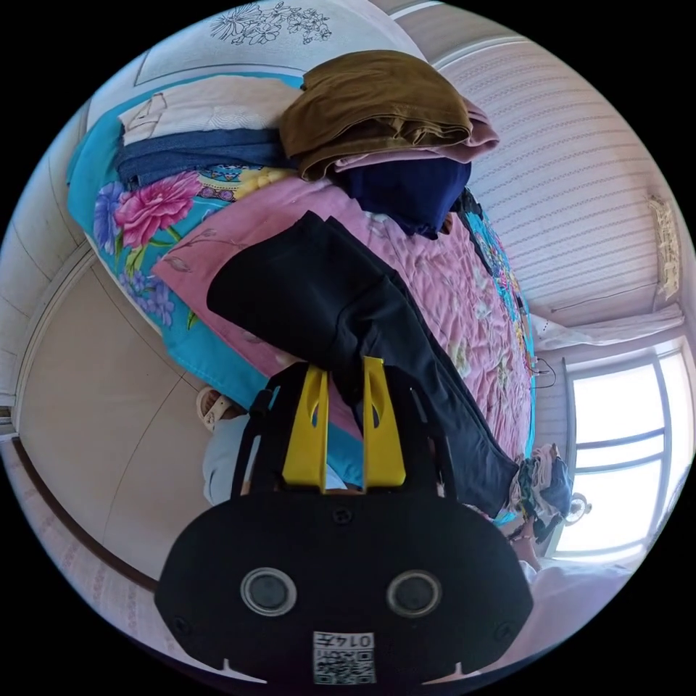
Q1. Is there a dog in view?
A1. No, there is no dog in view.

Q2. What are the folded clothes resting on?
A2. They are on a bed with colorful floral covers.

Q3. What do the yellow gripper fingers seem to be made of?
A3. Hard plastic

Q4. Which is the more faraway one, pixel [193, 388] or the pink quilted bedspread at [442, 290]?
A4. pixel [193, 388]

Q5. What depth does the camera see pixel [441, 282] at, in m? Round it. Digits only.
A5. 0.42

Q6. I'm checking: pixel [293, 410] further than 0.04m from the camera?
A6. Yes

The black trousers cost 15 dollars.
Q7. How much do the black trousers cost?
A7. The black trousers cost 15 dollars.

